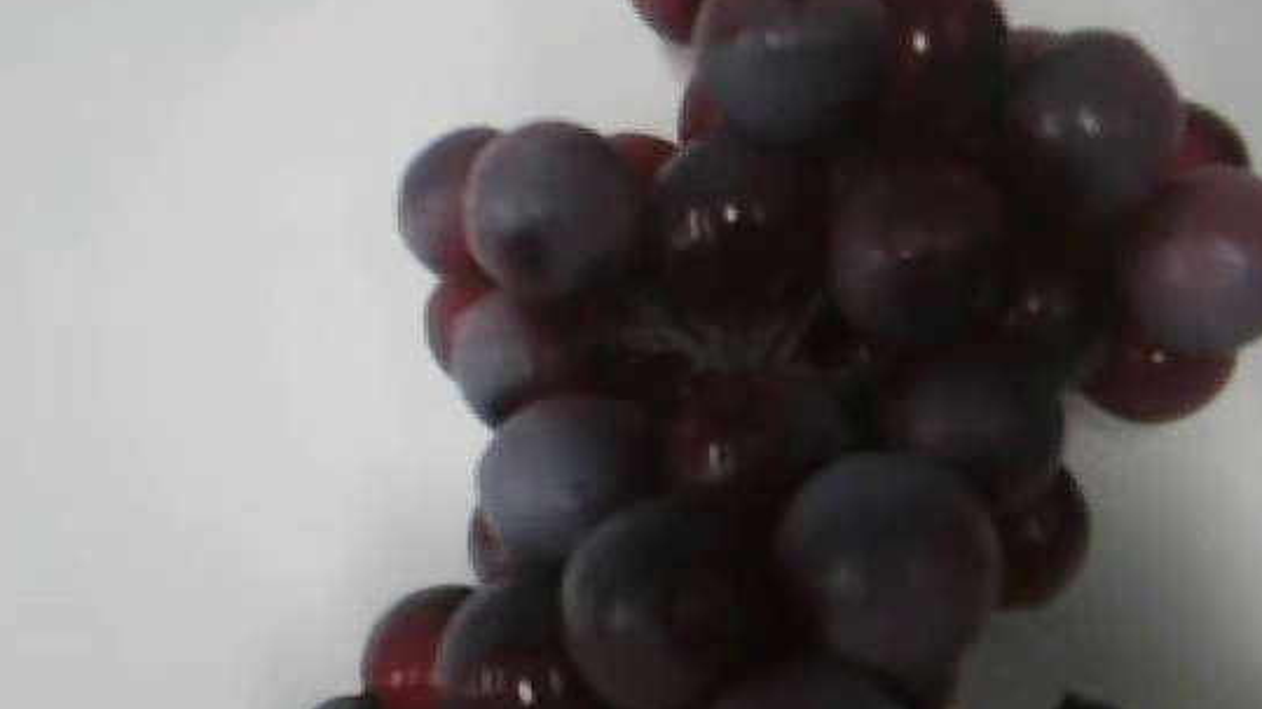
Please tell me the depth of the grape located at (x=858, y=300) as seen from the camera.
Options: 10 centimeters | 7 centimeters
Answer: 10 centimeters
